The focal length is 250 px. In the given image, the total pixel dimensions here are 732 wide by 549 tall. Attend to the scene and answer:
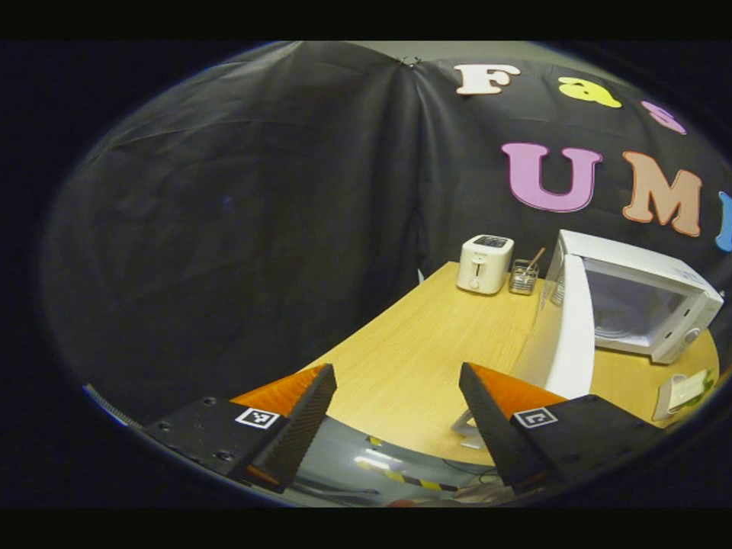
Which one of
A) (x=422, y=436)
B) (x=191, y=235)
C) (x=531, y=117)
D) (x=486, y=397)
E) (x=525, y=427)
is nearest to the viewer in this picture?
(x=525, y=427)

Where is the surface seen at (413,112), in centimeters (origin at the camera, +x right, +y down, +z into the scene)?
(13.6, -62.4, 64.1)

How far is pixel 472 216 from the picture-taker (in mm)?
737

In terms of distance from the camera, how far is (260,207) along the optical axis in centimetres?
47.6

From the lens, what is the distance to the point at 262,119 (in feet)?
1.294

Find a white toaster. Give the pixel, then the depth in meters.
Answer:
(485,263), 0.556 meters

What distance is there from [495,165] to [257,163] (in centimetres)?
67.3

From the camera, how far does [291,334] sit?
2.009ft

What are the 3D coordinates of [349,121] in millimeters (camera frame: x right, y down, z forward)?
(-61, -464, 534)

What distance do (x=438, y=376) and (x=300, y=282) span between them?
405 mm

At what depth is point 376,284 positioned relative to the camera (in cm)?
80.7

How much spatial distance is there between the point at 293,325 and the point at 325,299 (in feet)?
0.400

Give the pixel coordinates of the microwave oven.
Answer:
[647,301]

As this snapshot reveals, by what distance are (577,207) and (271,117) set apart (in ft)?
2.798

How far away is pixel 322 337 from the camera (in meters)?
0.689

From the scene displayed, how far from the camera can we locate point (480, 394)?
3.84 inches

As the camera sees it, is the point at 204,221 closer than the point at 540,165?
Yes

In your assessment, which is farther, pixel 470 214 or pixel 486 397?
pixel 470 214

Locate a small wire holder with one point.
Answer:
(523, 276)

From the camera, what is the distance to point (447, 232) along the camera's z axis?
81.4 centimetres

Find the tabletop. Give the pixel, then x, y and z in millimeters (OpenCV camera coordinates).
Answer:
[415, 351], at (92, 168, 441)
